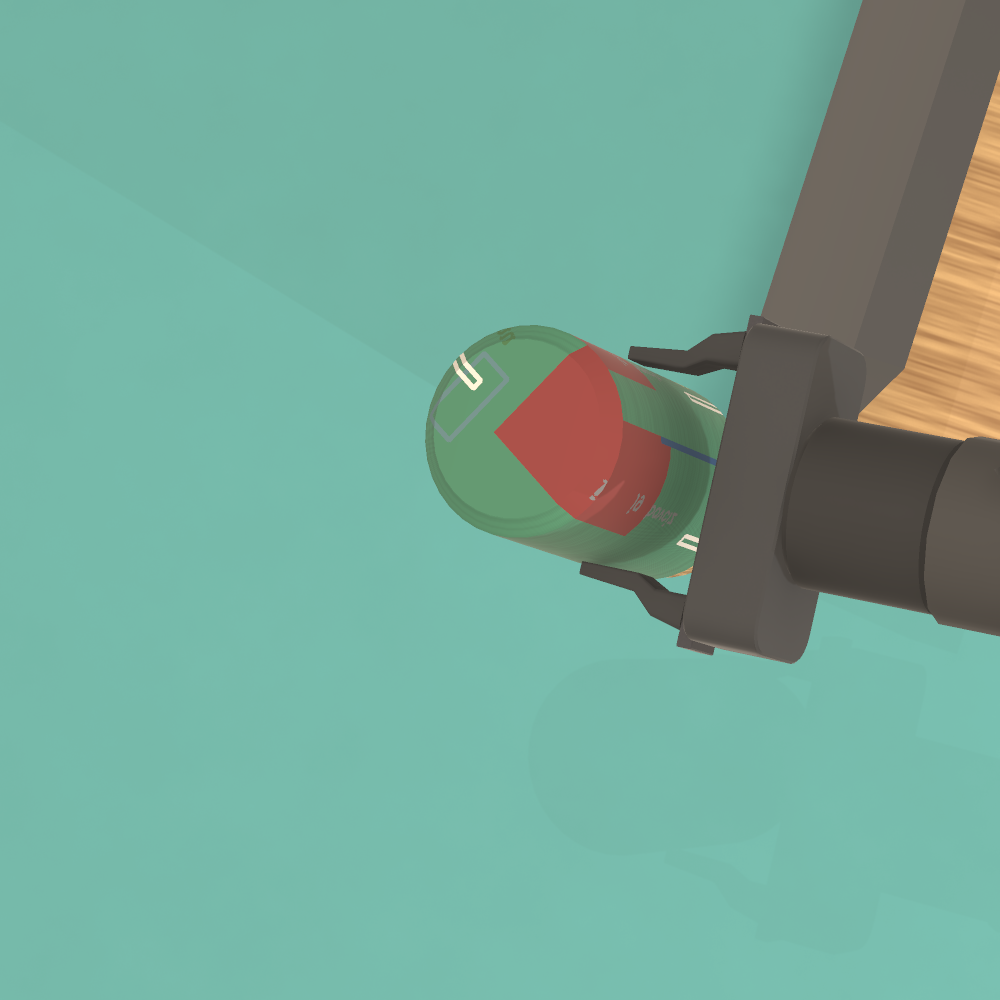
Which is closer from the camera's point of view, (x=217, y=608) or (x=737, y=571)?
(x=737, y=571)

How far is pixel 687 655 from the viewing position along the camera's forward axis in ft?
7.749

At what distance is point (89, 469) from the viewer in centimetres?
236.5

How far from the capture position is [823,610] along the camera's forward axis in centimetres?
236.6

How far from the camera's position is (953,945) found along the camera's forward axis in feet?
7.710

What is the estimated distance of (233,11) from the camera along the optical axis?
94.11 inches

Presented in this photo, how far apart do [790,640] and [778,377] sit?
0.094 meters

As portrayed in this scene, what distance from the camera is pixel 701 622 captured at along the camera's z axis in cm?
137.3

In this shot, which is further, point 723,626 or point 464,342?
point 464,342

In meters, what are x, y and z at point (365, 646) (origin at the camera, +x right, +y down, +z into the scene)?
(-0.080, 0.087, 2.359)

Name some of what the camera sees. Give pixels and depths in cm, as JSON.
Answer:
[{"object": "jar", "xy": [574, 451], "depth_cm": 135.1}]

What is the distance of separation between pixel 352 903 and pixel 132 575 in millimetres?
234

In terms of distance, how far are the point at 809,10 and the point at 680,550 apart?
3.333ft

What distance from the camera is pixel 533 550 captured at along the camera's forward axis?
2.366 metres

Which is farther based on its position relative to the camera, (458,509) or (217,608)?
(217,608)

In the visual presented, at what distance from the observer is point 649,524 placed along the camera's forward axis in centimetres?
140.0

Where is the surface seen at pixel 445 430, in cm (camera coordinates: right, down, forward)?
(-1.9, -2.4, 137.1)

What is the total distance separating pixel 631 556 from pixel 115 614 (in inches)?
38.50
